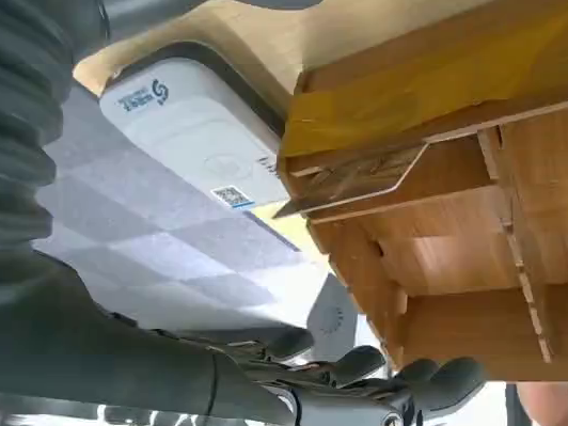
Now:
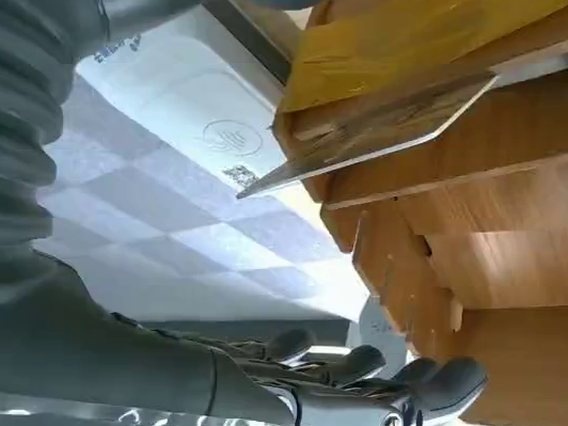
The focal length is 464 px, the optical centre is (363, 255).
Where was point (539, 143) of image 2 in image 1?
[454, 182]
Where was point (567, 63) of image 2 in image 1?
[470, 132]
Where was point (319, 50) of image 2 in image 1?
[306, 112]
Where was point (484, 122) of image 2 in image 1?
[419, 166]
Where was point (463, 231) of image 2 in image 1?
[406, 237]
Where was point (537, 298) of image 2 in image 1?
[461, 286]
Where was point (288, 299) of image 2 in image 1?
[231, 307]
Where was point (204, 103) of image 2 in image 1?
[209, 142]
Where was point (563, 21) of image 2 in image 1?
[463, 115]
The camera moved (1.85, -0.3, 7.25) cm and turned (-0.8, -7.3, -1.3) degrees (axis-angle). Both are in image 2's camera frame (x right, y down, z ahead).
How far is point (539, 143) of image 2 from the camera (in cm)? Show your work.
Same point in image 1: (454, 182)
Lens distortion: small
Without the rotation = (454, 182) rotated by (0.8, 7.3, 1.3) degrees = (519, 176)
Shift in y = 176 - 143 = 33 px
Pixels from centre = 176 - 255 = -79 px
Depth = (focal length * move down - pixels from centre * move ahead) / shift = (464 * (-0.3) - (-79) * 7.25) / 33 = (-139.2 - (-572.75)) / 33 = 433.55 / 33 = 13.1 cm
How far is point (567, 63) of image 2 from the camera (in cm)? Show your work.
Same point in image 1: (470, 132)
Lens distortion: small
Without the rotation = (470, 132) rotated by (0.8, 7.3, 1.3) degrees = (538, 123)
Shift in y = 123 - 63 = 60 px
Pixels from centre = 123 - 255 = -132 px
Depth = (focal length * move down - pixels from centre * move ahead) / shift = (464 * (-0.3) - (-132) * 7.25) / 60 = (-139.2 - (-957)) / 60 = 817.8 / 60 = 13.6 cm
